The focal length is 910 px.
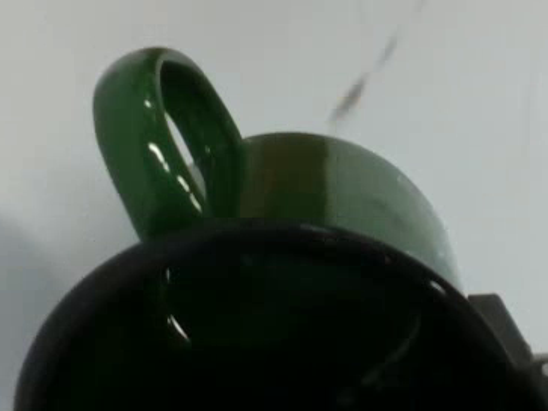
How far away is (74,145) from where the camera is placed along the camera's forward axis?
1.181ft

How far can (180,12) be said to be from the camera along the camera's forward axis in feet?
1.15

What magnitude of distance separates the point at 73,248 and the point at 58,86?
6.2 cm

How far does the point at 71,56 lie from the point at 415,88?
132mm

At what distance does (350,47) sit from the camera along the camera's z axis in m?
0.34

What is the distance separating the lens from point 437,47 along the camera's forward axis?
0.33 m

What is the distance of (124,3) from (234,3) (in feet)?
0.14

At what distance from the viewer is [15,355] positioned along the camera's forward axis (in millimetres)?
354

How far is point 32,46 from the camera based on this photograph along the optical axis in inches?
14.21

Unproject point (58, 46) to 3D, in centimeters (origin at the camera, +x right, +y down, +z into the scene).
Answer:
(-8.3, -6.1, 35.9)

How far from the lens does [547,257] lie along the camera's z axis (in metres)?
0.32

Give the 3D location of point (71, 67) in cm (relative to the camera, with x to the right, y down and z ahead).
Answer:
(-7.7, -5.3, 35.7)

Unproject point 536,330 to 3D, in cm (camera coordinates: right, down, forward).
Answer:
(9.3, 4.4, 31.8)

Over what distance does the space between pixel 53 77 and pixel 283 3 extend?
92mm

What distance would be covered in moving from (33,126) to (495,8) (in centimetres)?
18.1

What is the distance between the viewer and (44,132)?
0.36 metres

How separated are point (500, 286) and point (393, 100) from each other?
0.08 m

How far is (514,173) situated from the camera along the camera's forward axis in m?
0.32
